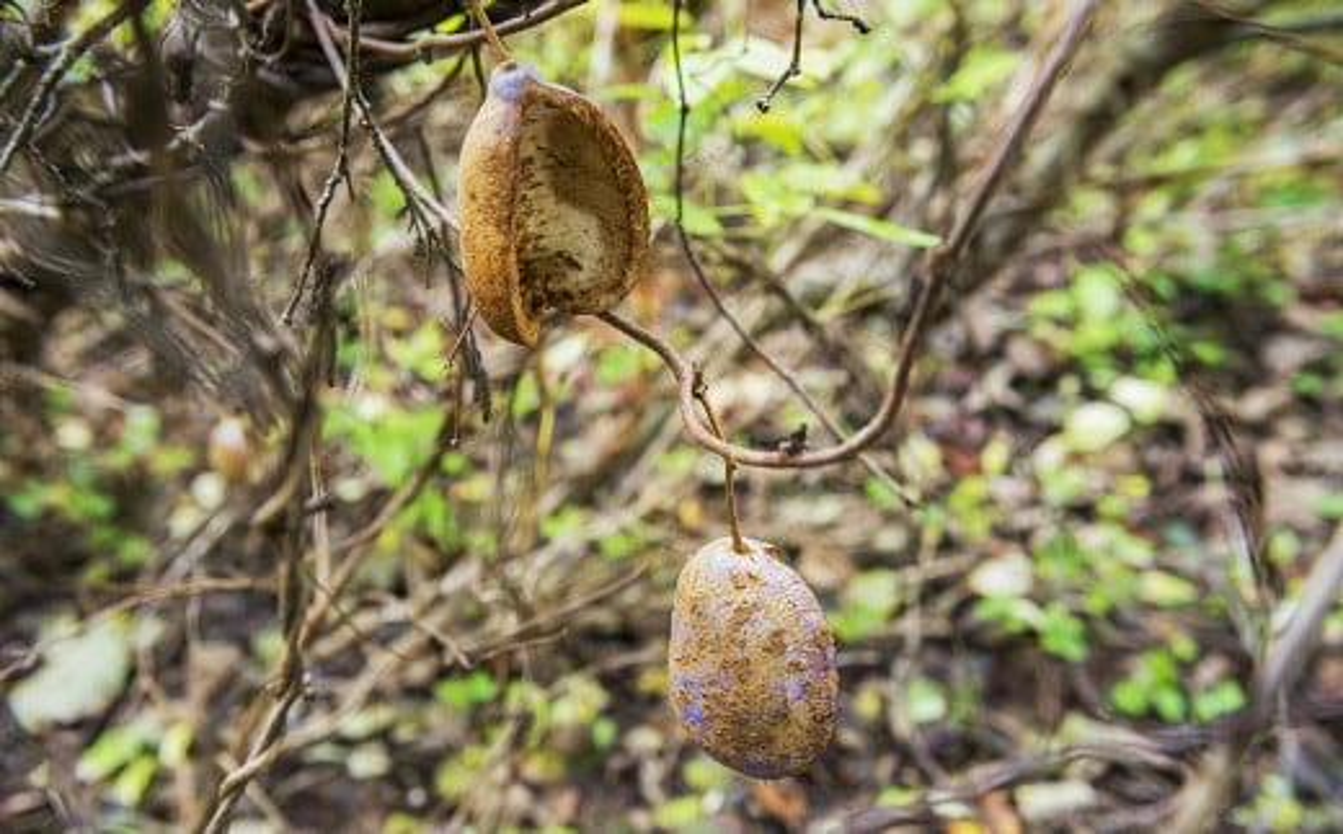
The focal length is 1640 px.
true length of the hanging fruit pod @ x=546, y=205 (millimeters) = 72
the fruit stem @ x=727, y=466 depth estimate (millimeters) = 425
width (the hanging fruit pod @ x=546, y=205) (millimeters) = 49
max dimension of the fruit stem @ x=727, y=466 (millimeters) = 48
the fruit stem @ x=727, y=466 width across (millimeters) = 3
